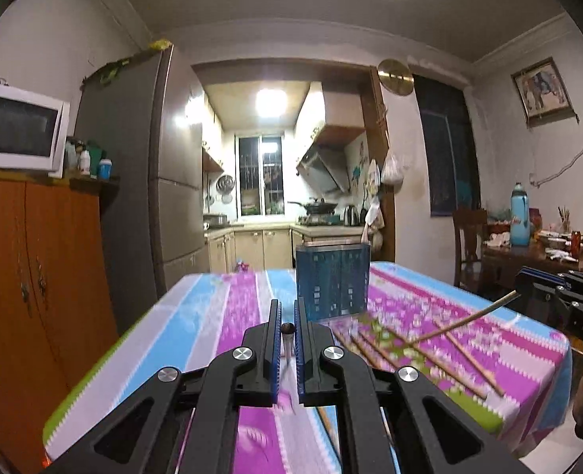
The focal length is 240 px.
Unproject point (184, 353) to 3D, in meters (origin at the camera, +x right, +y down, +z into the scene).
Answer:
(-0.164, 0.179, 0.320)

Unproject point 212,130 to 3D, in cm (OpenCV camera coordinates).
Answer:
(-95.1, -128.9, 264.4)

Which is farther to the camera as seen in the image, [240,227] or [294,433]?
[240,227]

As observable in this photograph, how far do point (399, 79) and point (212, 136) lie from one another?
2182 mm

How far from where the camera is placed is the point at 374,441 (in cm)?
3.7

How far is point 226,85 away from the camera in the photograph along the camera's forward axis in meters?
2.164

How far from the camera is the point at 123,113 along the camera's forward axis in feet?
2.707

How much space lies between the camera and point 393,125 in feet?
5.292

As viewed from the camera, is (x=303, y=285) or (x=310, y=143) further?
(x=310, y=143)

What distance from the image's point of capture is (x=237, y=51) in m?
1.446

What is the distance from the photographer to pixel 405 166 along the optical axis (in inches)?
64.63

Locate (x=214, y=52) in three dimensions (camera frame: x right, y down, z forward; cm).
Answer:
(-58.2, -143.2, 142.7)

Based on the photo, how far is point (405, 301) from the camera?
1.634 feet

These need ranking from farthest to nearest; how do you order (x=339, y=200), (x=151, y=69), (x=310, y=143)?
(x=339, y=200)
(x=310, y=143)
(x=151, y=69)

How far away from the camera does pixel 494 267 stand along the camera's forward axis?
2.914 ft

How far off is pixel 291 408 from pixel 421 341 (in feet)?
0.774

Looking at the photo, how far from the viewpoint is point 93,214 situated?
719 millimetres

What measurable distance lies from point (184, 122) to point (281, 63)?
95.0 centimetres

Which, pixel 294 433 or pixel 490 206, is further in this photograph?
pixel 490 206

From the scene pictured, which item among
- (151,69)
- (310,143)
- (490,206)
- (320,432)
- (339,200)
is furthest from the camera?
(339,200)

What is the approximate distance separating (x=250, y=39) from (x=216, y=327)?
6.652 ft

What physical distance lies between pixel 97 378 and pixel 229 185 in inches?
141.89

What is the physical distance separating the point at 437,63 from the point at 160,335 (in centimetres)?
282.1
